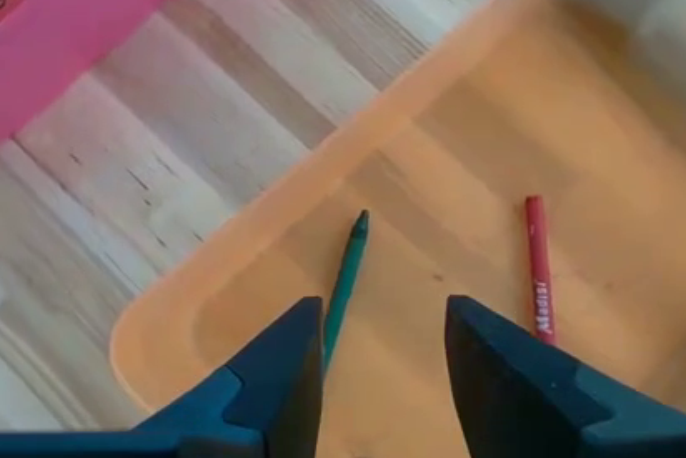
[request] Which is closer to the gripper's fingertips, the orange bin at (630, 124) or the green crayon at (347, 278)?
[reply] the green crayon
[request] With respect to the picture, does the red crayon at (540, 265) head down or up to reach the orange bin at (630, 124)?
[reply] up
[request] Would moving the gripper to the right take it toward the red crayon at (540, 265)? (Y/N)
[reply] Y
